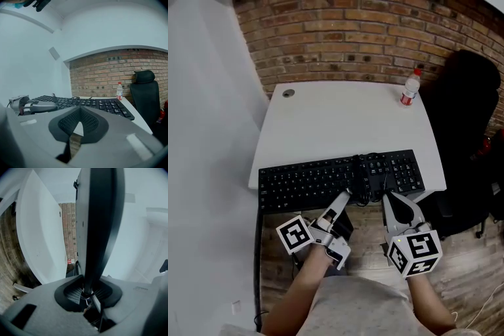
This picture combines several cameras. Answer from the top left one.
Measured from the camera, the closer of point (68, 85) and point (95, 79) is point (95, 79).
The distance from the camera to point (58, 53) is 29 inches.
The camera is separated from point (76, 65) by 35 inches.
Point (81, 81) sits 34 inches from the camera.
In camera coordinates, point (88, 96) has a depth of 33 inches.
